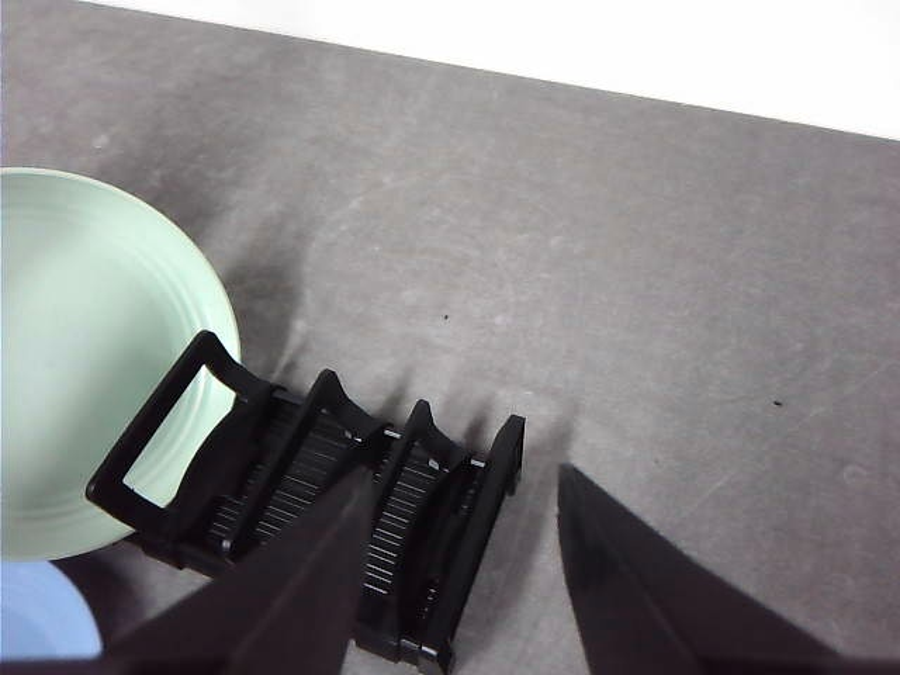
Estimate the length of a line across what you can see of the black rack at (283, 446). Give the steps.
True span ≈ 18.8 cm
Edge pixels: (132, 422), (484, 548)
Span in pixels = √((484 - 132)² + (548 - 422)²) = 374 px
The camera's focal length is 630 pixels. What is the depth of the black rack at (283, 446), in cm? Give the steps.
Depth = focal length · true span / span in pixels = 630 · 18.8 / 374 = 31.7 cm
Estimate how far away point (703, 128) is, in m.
0.55
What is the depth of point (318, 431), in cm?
38.6
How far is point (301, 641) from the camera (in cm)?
8.5
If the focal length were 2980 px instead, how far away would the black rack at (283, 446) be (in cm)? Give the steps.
Depth = focal length · true span / span in pixels = 2980 · 18.8 / 374 = 149.8 cm
